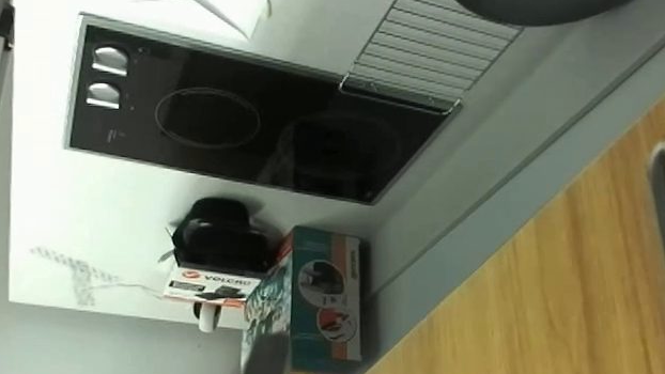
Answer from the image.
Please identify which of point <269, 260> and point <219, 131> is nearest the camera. Point <219, 131>
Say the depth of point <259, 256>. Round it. Roughly 1.38m
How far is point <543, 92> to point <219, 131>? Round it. Roughly 0.46m
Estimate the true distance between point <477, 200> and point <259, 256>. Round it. Roughly 0.43m
